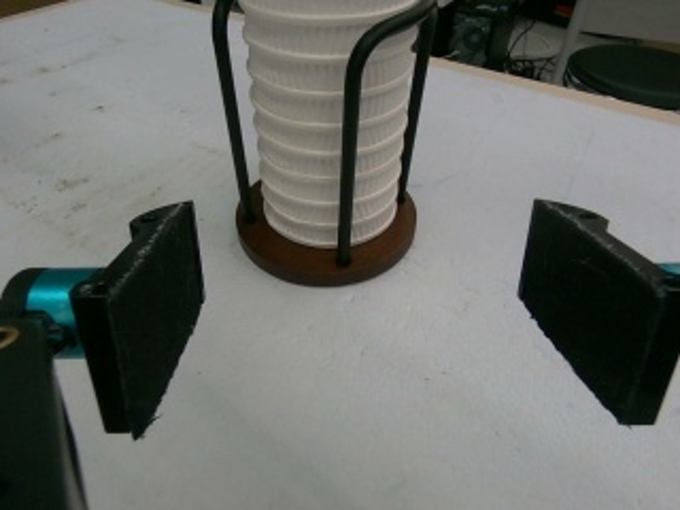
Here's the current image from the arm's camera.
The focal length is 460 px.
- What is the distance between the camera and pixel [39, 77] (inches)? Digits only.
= 17.2
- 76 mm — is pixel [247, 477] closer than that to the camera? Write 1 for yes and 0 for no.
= 0
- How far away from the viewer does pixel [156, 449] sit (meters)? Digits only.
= 0.179
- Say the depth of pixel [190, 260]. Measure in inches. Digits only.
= 4.3
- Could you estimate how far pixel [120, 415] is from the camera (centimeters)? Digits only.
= 7.6
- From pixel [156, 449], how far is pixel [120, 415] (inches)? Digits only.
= 4.8
